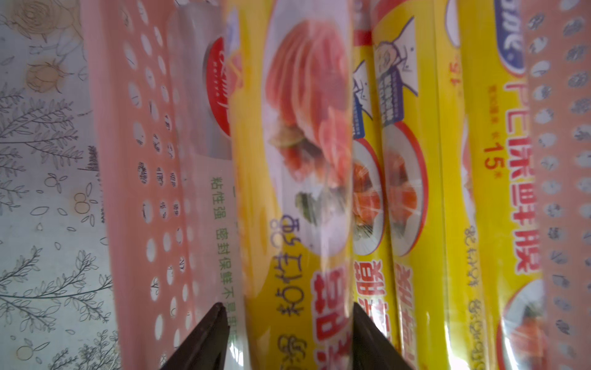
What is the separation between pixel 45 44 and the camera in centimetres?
13.8

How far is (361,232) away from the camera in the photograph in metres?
0.129

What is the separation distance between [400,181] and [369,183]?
18 mm

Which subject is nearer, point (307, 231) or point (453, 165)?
point (307, 231)

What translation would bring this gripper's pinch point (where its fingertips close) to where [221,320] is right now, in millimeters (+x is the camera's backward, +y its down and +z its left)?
(15, -4, 26)

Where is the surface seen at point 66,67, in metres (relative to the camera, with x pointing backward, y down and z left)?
(-0.140, -0.078, 0.151)

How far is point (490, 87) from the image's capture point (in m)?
0.109

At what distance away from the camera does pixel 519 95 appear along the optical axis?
0.348 ft

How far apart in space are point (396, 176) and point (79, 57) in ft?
0.720

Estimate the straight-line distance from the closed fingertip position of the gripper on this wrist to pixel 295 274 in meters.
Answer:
0.032

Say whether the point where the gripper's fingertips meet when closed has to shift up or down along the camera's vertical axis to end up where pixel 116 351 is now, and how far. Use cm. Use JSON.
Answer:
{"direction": "down", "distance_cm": 5.4}

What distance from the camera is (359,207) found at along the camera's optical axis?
12.8 centimetres

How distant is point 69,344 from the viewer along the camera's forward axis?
13.8 centimetres

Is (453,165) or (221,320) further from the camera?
(453,165)

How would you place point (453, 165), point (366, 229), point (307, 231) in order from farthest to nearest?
point (366, 229)
point (453, 165)
point (307, 231)

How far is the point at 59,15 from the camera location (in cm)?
14.0

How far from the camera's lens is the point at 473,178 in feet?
0.379

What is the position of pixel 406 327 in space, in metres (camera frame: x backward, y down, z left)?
(-0.120, 0.075, -0.069)

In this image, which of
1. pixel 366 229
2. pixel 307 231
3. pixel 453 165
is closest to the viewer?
pixel 307 231

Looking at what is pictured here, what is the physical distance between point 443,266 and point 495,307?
43 mm

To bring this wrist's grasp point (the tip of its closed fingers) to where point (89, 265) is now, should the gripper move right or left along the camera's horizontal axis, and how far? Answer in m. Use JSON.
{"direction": "left", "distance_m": 0.136}

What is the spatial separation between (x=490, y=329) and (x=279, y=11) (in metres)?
0.173

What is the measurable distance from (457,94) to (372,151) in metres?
0.046

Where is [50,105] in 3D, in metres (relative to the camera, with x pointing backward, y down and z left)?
(-0.138, -0.054, 0.160)

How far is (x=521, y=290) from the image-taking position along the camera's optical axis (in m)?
0.108

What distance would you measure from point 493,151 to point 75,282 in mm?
266

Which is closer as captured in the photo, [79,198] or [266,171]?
[266,171]
